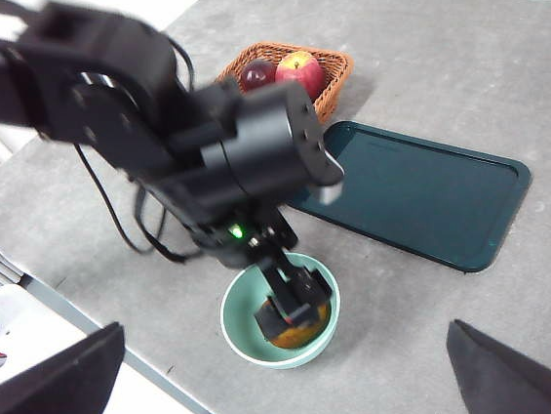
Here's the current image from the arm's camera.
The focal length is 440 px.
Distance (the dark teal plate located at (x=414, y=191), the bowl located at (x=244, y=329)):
26.3 cm.
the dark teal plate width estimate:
22.4 cm.
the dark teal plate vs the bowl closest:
The bowl.
